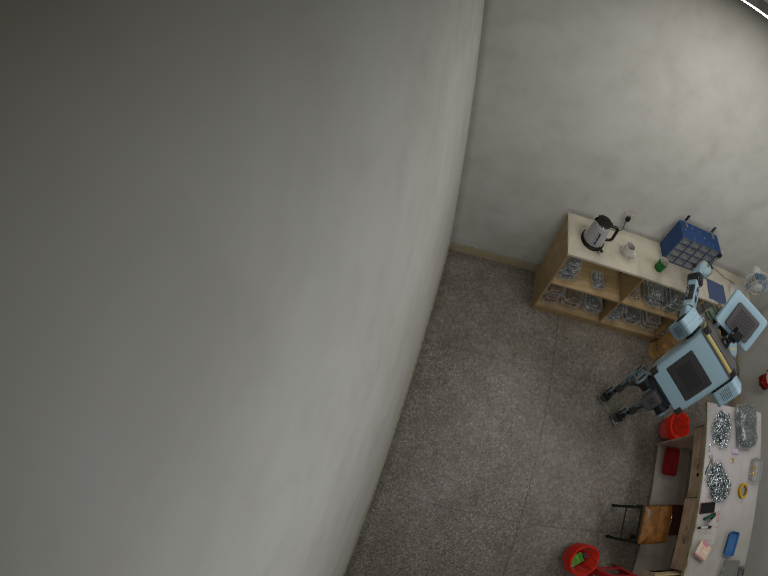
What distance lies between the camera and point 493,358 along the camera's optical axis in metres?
2.681

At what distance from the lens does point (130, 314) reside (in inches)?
4.94

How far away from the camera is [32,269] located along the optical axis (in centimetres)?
7.5

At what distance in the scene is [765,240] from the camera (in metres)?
1.585

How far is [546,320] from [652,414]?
4.332 feet

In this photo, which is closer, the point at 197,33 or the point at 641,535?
the point at 197,33

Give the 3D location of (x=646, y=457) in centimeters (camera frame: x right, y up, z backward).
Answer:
(216.7, -139.9, -214.8)

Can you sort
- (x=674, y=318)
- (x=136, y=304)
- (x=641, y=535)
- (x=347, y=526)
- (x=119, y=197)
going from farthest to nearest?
(x=674, y=318) → (x=641, y=535) → (x=347, y=526) → (x=136, y=304) → (x=119, y=197)

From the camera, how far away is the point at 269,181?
0.209m

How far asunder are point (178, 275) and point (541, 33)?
1957 millimetres

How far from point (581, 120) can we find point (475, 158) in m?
0.766

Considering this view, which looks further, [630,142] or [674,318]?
[674,318]

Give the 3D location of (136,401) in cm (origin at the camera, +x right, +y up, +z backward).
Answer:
(-11.8, -5.4, -13.5)

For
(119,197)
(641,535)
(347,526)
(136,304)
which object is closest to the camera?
(119,197)

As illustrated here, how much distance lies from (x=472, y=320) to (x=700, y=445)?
206.4cm

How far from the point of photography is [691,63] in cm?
106.6

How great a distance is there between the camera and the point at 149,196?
0.398 feet

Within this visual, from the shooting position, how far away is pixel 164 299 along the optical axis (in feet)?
0.477

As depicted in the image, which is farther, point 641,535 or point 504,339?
point 504,339

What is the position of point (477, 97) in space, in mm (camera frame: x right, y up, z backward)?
(545, 1110, -1826)

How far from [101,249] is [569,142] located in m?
2.305

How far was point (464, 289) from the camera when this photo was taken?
2989mm

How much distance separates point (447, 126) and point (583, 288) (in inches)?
79.24
